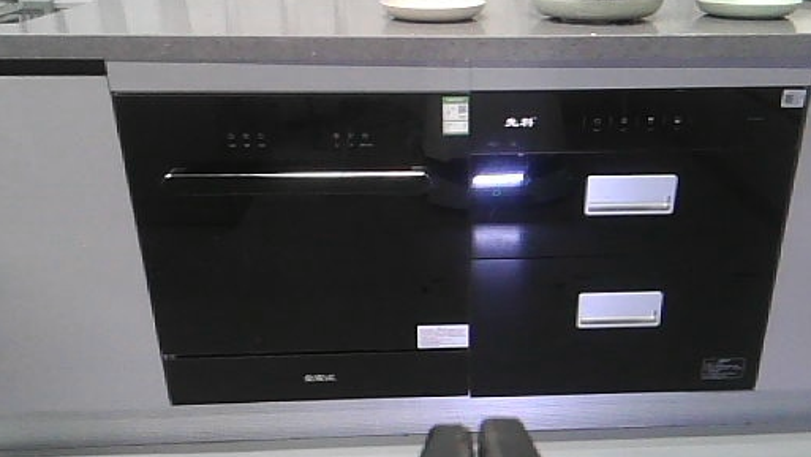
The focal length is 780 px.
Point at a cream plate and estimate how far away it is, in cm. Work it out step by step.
Pixel: (429, 8)
Edge pixels: (386, 8), (481, 8)
Size in the image = 481 - 386 = 95 px
Actual size ≈ 16.9 cm
Distance from the camera = focal length × actual size / size in the image = 780 × 16.9 / 95 = 138.8 cm
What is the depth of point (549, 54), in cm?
128.1
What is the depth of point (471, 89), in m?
1.306
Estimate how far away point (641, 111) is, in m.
1.341
